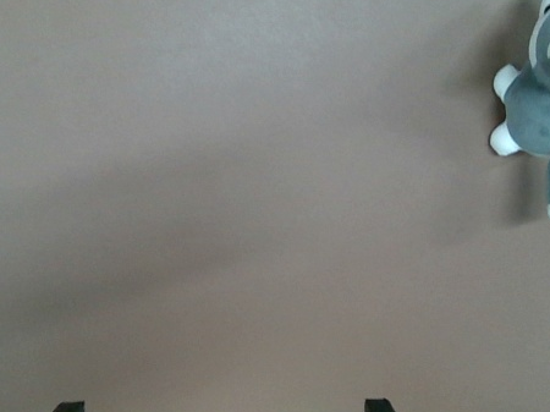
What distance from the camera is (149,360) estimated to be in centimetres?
64.3

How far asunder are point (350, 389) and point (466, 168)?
362 millimetres

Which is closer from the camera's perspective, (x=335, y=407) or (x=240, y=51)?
(x=240, y=51)

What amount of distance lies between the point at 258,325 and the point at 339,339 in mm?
121

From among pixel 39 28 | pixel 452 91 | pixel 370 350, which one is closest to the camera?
pixel 39 28

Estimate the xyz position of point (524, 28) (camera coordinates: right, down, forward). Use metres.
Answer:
(0.311, -0.220, 0.611)

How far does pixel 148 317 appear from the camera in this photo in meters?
0.628

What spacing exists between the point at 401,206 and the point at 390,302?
0.467 feet

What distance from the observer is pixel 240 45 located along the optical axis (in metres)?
0.566

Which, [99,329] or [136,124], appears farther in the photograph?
[99,329]

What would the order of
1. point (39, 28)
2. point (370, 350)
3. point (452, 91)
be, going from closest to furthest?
point (39, 28) < point (452, 91) < point (370, 350)

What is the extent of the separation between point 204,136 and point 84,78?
0.499 ft

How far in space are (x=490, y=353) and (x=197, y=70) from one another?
0.597m

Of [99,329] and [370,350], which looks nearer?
[99,329]

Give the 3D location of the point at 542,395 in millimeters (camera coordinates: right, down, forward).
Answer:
(433, 307, 758)

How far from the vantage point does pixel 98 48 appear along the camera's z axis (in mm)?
543

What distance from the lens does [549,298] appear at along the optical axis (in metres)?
0.715

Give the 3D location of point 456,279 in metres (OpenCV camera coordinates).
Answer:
(0.261, 0.106, 0.684)

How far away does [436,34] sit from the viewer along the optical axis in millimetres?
597

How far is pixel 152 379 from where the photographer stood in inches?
25.63

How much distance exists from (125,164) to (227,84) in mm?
158

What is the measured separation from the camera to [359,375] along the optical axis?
0.700m

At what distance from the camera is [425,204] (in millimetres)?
649
